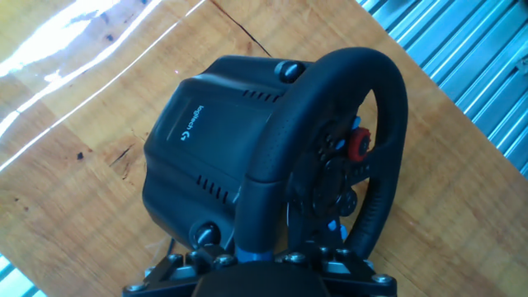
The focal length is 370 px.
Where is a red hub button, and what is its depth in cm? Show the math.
Position in the image: (357, 145)
Endpoints: (354, 160), (362, 128)
Span in the image = sqrt((362 - 354)^2 + (160 - 128)^2) = 33 px
Actual span ≈ 3.4 cm
Depth = focal length * actual span / span in the image = 370 * 3.4 / 33 = 38.1 cm
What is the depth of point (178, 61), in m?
0.53
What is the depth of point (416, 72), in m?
0.60
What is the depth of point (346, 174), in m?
0.39
